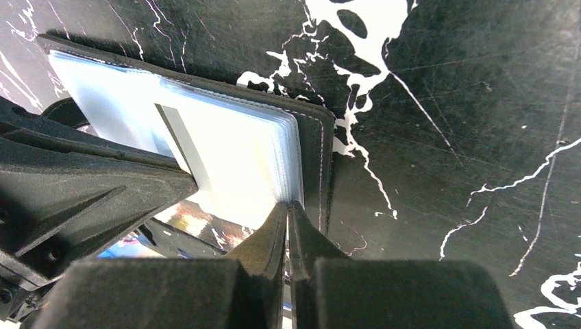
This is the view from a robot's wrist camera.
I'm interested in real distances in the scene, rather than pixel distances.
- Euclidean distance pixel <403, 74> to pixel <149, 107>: 106mm
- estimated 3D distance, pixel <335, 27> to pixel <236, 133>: 53mm
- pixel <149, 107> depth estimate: 131mm
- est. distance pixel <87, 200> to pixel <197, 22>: 96mm
